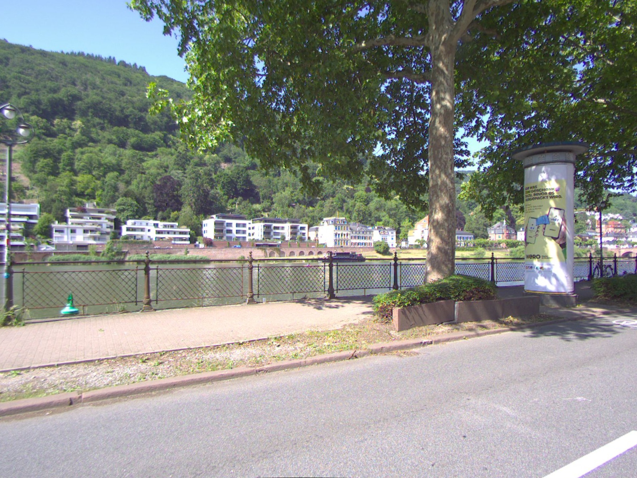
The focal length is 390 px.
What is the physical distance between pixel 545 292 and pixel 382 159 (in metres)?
8.47

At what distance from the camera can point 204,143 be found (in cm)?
760

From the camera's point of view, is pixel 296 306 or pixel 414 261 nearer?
pixel 296 306

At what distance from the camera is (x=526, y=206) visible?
11.5 meters

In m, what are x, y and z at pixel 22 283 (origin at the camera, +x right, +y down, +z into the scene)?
(-5.80, 0.83, 7.48)

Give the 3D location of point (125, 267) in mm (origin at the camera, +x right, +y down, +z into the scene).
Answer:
(-4239, 590, 8473)

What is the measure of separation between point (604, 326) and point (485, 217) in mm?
16548

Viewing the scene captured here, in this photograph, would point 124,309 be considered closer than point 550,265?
Yes

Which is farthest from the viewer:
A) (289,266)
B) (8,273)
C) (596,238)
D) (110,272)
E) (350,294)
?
(596,238)

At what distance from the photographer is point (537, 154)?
36.5 ft

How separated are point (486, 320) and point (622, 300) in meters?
6.15

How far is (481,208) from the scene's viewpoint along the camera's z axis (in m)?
23.6

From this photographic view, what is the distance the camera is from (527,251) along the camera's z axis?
11355 millimetres

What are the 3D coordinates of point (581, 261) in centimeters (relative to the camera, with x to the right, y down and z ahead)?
(1265, 106, 1928)

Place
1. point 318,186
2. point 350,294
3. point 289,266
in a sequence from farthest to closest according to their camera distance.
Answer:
point 350,294 → point 289,266 → point 318,186

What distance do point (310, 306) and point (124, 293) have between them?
165 inches

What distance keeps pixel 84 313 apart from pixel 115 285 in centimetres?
79

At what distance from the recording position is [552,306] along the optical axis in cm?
1041

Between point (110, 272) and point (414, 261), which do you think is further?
point (414, 261)

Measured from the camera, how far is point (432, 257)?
900 centimetres

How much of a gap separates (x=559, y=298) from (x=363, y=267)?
534 cm

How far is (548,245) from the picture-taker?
1098 centimetres

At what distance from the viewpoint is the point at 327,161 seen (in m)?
8.62
